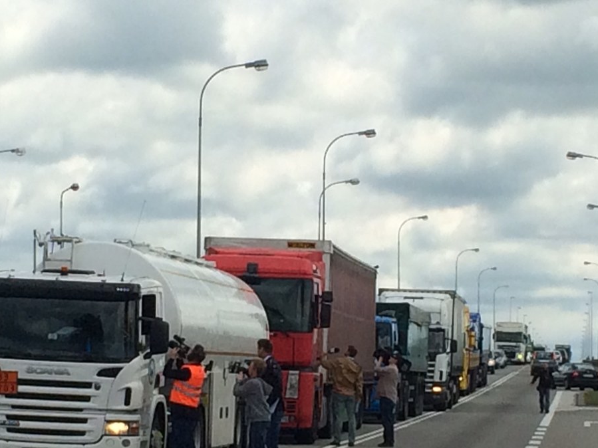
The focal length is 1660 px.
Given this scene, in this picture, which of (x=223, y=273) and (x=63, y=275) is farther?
(x=223, y=273)

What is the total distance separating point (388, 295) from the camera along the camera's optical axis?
162 ft

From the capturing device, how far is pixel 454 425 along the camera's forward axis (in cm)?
3829

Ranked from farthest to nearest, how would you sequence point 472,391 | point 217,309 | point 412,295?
point 472,391
point 412,295
point 217,309

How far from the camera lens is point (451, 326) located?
52.5 metres

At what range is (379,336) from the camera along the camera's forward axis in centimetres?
3978

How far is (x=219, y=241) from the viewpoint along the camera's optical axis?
97.8 ft

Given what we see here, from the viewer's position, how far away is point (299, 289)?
2830cm

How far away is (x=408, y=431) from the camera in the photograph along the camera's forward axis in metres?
35.3

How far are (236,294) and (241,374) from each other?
1.61 m

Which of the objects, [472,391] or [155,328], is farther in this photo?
[472,391]

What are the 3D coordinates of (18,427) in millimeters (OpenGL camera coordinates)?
(-3136, -2276, -18635)

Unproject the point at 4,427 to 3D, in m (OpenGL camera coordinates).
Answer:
(-3.31, -2.28, -18.67)

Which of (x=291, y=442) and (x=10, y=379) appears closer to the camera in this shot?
(x=10, y=379)

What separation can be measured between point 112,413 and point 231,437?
5532 mm

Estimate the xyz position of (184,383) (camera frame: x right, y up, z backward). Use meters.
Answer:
(-1.37, -1.91, -19.95)

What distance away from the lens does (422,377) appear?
44.6m

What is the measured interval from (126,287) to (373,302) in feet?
60.5

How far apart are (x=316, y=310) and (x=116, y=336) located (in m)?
9.86

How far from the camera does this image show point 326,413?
100 ft

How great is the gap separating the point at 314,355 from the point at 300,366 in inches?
17.3

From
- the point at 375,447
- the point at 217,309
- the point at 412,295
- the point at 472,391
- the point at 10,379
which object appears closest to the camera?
the point at 10,379

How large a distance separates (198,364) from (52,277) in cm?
211
